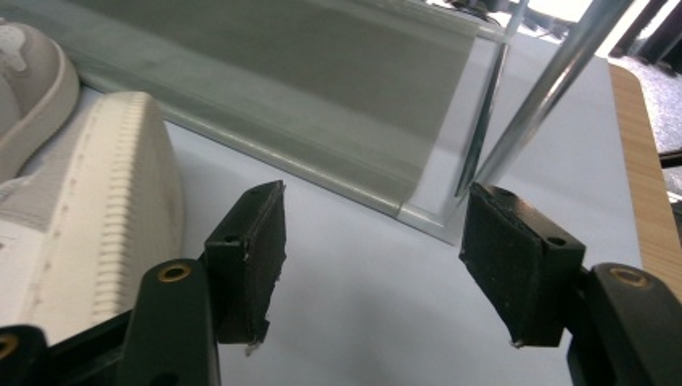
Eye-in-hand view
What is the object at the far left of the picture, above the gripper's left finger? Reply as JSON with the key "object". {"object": "shoe"}
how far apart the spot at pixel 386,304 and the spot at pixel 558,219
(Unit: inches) A string stretched from the spot at pixel 386,304 to the spot at pixel 558,219 would measure 5.0 in.
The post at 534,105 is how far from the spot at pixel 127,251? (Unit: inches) The distance separating the spot at pixel 127,251 and the post at 534,105 is roughly 5.6 in.
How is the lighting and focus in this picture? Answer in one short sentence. The picture is a little soft and grainy, with bright light at the top right.
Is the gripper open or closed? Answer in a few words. It is open.
